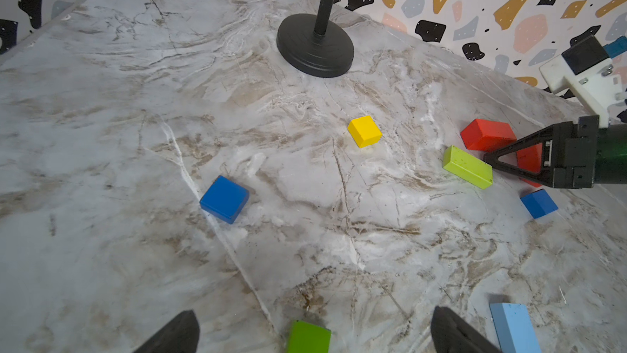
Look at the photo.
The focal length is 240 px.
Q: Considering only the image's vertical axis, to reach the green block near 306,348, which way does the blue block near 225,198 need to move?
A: down
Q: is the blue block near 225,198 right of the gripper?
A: no
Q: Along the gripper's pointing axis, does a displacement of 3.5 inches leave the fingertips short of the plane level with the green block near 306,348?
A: no
